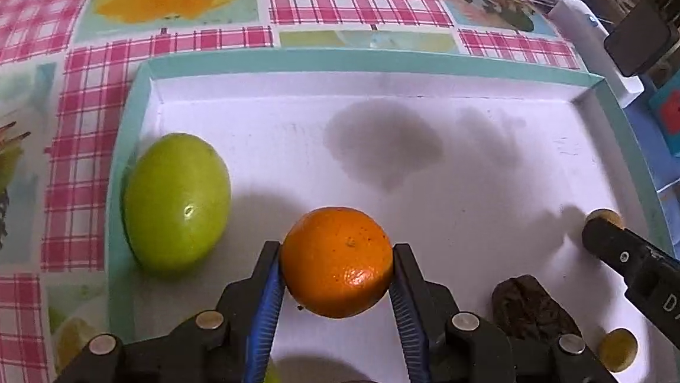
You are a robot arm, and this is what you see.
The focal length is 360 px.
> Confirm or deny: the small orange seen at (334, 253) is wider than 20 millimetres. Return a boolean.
True
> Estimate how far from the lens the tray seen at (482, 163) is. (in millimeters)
180 millimetres
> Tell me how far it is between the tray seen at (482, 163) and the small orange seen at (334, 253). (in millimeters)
115 millimetres
